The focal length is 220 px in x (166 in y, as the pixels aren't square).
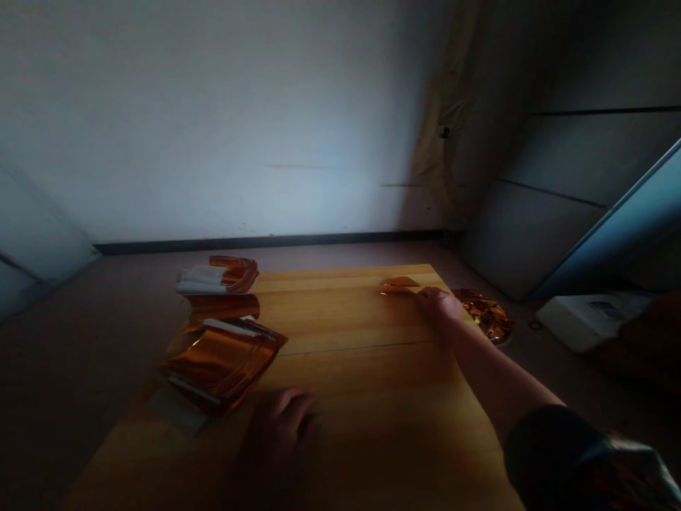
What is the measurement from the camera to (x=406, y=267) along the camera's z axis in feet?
2.165

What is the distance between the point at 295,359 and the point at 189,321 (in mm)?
261

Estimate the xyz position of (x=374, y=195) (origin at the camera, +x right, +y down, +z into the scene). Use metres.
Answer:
(0.234, -0.542, 1.482)

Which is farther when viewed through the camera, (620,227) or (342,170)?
(342,170)

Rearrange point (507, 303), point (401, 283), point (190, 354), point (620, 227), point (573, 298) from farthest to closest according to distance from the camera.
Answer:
point (507, 303) → point (573, 298) → point (620, 227) → point (401, 283) → point (190, 354)

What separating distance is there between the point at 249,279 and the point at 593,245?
1.295 meters

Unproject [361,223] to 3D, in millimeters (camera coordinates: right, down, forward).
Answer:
(163, -318, 1664)

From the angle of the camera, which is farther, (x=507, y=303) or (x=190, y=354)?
(x=507, y=303)

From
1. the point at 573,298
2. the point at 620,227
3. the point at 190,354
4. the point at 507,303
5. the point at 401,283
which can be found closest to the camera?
the point at 190,354

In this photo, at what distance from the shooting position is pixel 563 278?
3.167 ft

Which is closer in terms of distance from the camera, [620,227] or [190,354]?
[190,354]

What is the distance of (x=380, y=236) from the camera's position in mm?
1803

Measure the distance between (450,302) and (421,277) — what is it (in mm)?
175

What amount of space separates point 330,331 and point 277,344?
104mm

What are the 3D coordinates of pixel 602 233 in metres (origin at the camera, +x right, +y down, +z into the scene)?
(1.025, -0.114, 0.772)

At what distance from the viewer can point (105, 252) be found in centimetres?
179.7

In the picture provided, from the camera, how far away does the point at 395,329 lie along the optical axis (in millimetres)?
456

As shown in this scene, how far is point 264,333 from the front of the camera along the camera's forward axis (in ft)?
1.352

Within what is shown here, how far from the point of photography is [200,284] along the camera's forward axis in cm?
48.6

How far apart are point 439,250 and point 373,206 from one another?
63.6 centimetres

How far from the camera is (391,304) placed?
1.703 ft

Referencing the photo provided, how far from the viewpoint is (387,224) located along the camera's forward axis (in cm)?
169.8

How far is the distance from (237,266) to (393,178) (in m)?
1.231
